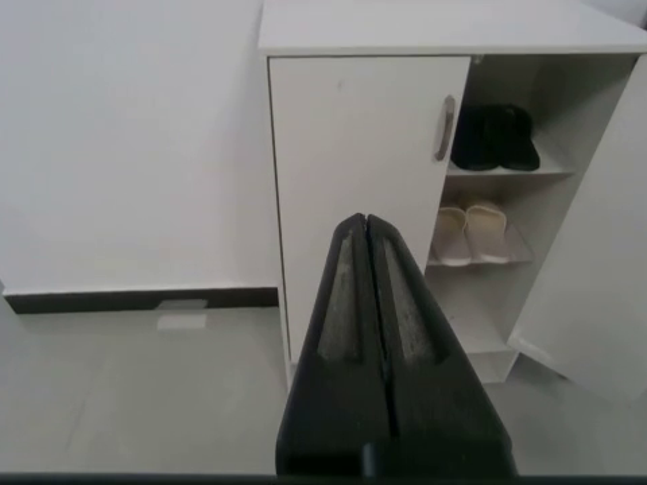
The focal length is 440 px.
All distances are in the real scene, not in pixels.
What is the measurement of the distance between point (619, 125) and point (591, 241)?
0.618 ft

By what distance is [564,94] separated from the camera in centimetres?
68.7

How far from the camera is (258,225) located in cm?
96.5

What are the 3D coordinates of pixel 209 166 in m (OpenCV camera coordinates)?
(-0.221, -0.149, 0.864)

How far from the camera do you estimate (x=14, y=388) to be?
37.41 inches

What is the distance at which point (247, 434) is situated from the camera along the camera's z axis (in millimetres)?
885

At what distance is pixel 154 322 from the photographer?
42.67 inches

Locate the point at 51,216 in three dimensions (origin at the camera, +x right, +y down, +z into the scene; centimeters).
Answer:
(-56.7, -5.5, 92.1)

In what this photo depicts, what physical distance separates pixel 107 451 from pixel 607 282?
96.5cm

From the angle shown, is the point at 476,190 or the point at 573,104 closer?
the point at 573,104

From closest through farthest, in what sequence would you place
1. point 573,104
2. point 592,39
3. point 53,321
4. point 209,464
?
1. point 592,39
2. point 573,104
3. point 209,464
4. point 53,321

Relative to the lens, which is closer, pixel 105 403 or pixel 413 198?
pixel 413 198

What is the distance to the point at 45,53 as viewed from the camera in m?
0.71

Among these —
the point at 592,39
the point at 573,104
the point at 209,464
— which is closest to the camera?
the point at 592,39

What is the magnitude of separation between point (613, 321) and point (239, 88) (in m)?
0.75

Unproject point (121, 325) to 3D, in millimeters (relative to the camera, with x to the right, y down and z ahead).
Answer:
(-492, 203, 1075)

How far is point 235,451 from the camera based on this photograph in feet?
2.82

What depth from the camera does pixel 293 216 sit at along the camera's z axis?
2.074ft

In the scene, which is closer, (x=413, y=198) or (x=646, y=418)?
(x=413, y=198)

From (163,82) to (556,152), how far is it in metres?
0.66

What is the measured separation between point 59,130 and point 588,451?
3.906 ft

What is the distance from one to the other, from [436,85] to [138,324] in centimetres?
90.0

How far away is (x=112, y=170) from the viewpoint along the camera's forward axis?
85.8cm
